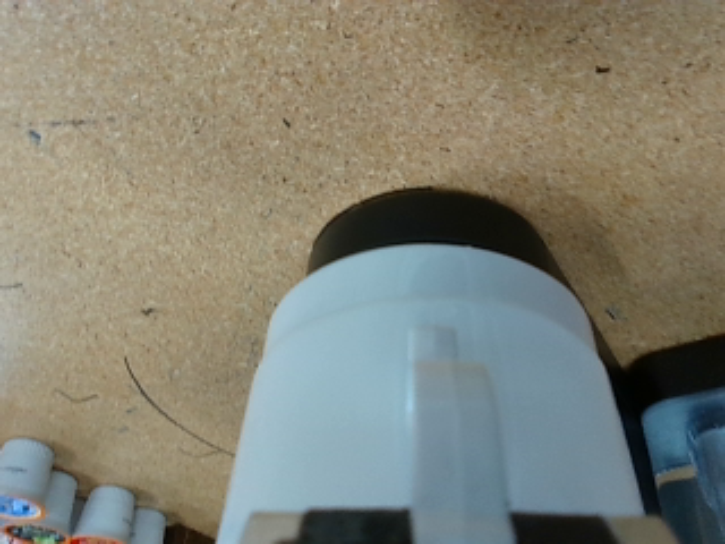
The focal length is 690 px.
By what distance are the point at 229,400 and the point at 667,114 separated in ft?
1.006

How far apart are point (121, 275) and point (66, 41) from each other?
0.133 meters

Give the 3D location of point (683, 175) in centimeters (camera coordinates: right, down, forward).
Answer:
(12.7, -3.9, 28.7)

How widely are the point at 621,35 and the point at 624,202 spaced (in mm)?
81

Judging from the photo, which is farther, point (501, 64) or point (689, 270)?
point (689, 270)

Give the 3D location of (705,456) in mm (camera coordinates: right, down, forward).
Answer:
(169, 95, 356)

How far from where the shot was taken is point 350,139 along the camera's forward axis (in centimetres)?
27.9

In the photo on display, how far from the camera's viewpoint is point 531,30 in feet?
0.789

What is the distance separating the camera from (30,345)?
0.406 metres

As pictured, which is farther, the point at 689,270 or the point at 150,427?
the point at 150,427

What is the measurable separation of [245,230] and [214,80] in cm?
8.1

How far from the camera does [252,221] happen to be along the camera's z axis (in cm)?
31.8

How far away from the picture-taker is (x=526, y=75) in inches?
10.00

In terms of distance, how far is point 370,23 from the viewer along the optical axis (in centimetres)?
24.1

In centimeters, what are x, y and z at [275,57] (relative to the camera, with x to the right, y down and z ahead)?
(-3.6, -7.7, 25.2)

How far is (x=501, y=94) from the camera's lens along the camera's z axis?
0.260 meters

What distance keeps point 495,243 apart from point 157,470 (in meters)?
0.367

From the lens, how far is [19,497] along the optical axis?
47.7cm

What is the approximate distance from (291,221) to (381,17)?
109 mm

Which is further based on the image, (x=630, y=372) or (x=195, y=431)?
(x=195, y=431)

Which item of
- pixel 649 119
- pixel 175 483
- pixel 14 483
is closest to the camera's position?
pixel 649 119

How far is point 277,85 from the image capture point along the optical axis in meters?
0.261

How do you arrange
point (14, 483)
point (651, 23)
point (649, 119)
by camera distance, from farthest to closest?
1. point (14, 483)
2. point (649, 119)
3. point (651, 23)
